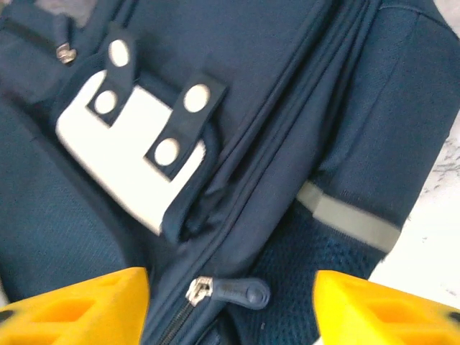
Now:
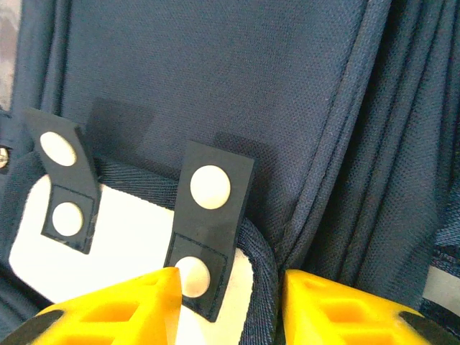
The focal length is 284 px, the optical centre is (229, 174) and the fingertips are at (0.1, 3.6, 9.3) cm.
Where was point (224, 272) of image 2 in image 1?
[188, 151]
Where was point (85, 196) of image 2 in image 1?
[123, 89]
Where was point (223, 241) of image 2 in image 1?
[192, 132]
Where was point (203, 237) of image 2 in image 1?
[182, 128]
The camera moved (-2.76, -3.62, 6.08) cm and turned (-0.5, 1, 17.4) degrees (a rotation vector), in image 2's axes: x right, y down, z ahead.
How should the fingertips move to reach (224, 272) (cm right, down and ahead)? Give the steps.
Match in image 1: (188, 151)
Lens distortion: small
Without the rotation = (188, 151) rotated by (0.5, -1, -17.4) degrees = (178, 163)
Shift in y = 163 - 272 = -109 px
Pixels from centre = 163 - 174 = -11 px
Depth = (focal length × move down - pixels from centre × move ahead) / shift = (284 × (-3.62) - (-11) × 6.08) / (-109) = (-1028.08 - (-66.88)) / (-109) = -961.2 / (-109) = 8.8 cm
Right of the camera = (x - centre x) × depth / focal length = (224 - 229) × 8.8 / 284 = -0.2 cm
Down from the camera = (y - centre y) × depth / focal length = (272 - 174) × 8.8 / 284 = 3.0 cm
Offset = (right, down, depth) - fingertips = (-0.2, 3.0, 8.8) - (0.1, 3.6, 9.3) = (-0.3, -0.6, -0.5) cm
Between the fingers? yes
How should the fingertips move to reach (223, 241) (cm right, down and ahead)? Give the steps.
Match in image 1: (192, 132)
Lens distortion: small
Without the rotation = (192, 132) rotated by (0.5, -1, -17.4) degrees = (176, 143)
Shift in y = 143 - 241 = -98 px
Pixels from centre = 143 - 174 = -31 px
Depth = (focal length × move down - pixels from centre × move ahead) / shift = (284 × (-3.62) - (-31) × 6.08) / (-98) = (-1028.08 - (-188.48)) / (-98) = -839.6 / (-98) = 8.6 cm
Right of the camera = (x - centre x) × depth / focal length = (223 - 229) × 8.6 / 284 = -0.2 cm
Down from the camera = (y - centre y) × depth / focal length = (241 - 174) × 8.6 / 284 = 2.0 cm
Offset = (right, down, depth) - fingertips = (-0.2, 2.0, 8.6) - (0.1, 3.6, 9.3) = (-0.3, -1.6, -0.7) cm
Between the fingers? maybe
